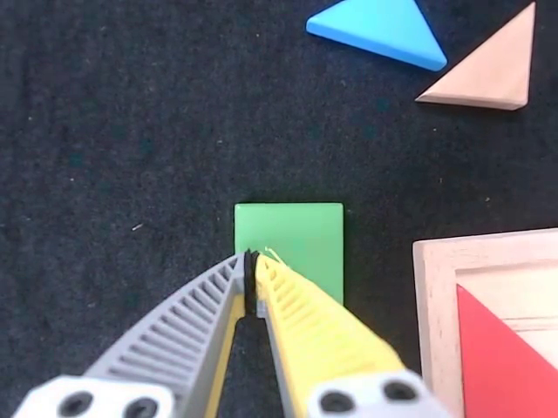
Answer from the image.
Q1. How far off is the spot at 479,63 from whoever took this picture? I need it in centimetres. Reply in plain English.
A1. The camera is 12.8 cm from the spot at 479,63.

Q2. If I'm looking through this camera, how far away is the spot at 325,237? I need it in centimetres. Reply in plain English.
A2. 12.6 cm.

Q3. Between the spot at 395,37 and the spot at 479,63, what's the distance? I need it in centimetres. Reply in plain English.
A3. roughly 2.8 cm

